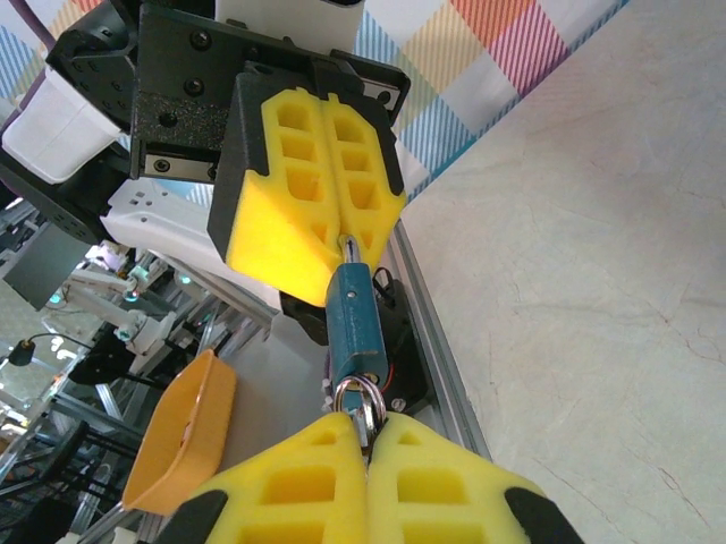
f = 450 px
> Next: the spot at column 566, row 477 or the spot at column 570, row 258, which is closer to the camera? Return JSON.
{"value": "spot at column 566, row 477"}
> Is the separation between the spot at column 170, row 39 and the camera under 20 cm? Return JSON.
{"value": true}
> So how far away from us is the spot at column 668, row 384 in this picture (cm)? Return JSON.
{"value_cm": 26.6}
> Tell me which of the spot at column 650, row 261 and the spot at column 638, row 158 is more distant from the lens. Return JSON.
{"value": "spot at column 638, row 158"}
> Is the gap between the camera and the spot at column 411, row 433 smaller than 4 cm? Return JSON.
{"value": false}
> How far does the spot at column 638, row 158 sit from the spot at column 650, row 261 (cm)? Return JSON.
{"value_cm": 12.2}
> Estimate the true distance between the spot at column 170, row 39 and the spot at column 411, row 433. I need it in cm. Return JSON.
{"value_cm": 12.8}
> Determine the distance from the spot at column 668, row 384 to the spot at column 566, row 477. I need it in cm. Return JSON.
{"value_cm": 8.4}
